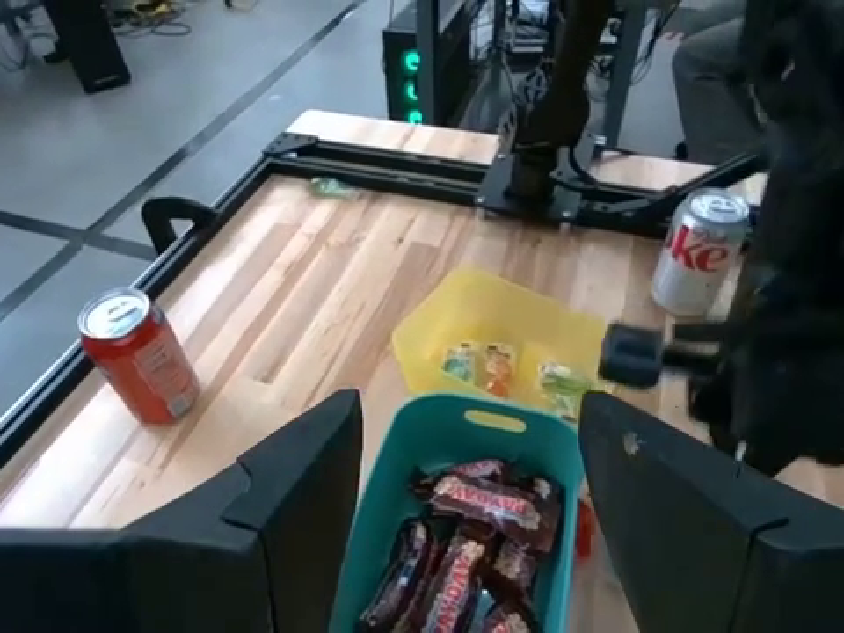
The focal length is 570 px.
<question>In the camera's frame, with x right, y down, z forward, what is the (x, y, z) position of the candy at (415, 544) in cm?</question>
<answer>(-0.7, 16.0, 40.7)</answer>
